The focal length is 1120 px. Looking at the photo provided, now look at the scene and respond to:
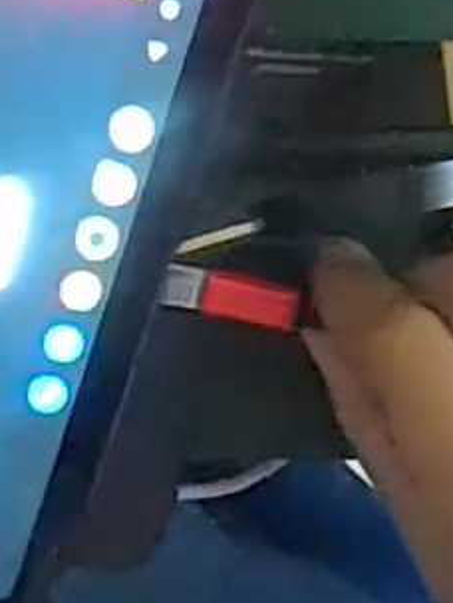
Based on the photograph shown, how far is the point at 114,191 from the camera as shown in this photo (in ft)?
0.649

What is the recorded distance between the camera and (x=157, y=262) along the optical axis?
20.3 cm

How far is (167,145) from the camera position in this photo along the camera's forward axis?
0.650ft

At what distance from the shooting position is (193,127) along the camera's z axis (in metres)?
0.198

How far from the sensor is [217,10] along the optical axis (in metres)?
0.193

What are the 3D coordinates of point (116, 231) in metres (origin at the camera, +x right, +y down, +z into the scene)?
(-0.020, -0.013, 0.199)

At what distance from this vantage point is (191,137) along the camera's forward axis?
19.9cm

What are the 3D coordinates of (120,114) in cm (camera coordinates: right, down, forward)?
(-1.9, -3.3, 19.5)

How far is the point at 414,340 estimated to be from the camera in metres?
0.180

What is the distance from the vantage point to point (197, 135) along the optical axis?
199 mm

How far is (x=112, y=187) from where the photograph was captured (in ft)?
0.649

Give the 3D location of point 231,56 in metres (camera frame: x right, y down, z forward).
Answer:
(0.001, -0.043, 0.196)
